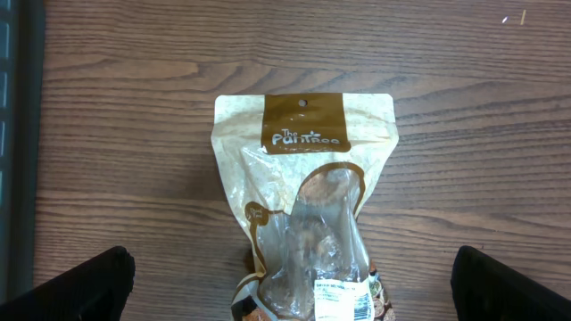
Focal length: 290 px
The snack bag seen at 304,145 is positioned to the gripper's right.
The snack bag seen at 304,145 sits 22.7 cm from the camera.
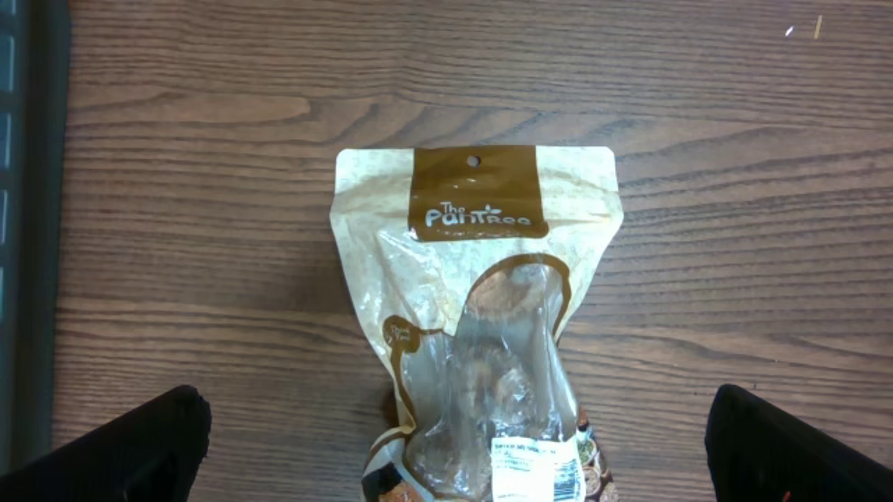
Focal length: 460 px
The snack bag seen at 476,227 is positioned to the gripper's right.
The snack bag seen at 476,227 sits 22.7 cm from the camera.
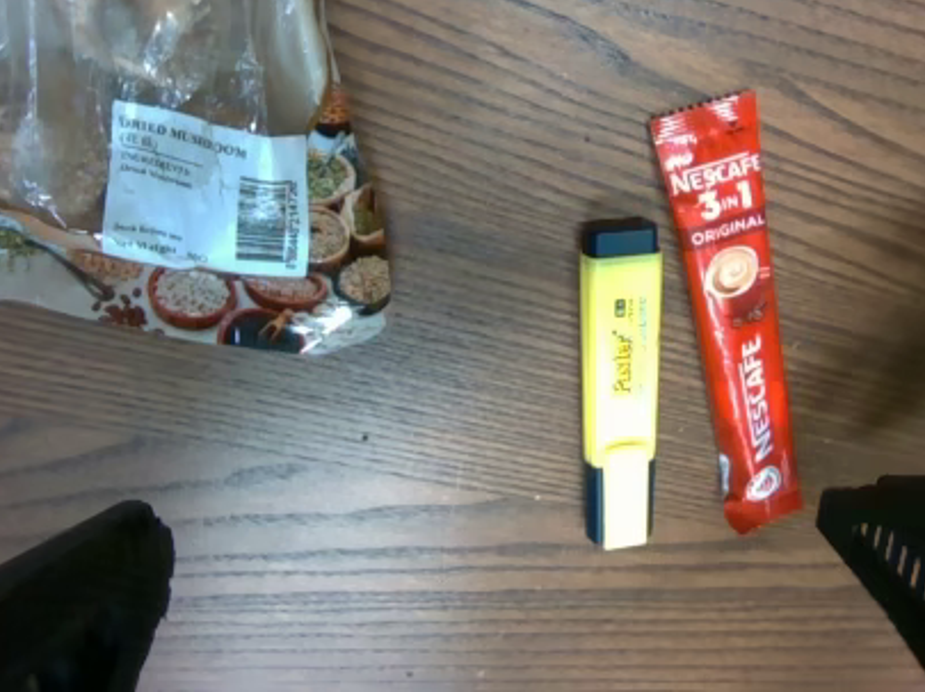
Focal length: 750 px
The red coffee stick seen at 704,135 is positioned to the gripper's right.
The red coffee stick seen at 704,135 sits 22.7 cm from the camera.
